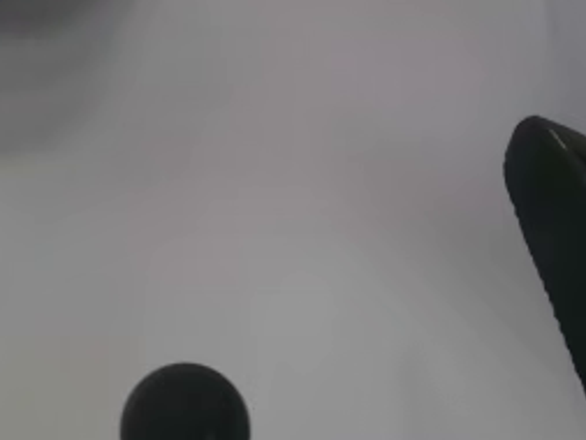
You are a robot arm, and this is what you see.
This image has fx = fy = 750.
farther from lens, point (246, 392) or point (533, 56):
point (533, 56)
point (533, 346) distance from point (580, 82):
14.7 cm
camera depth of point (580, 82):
43.2 cm
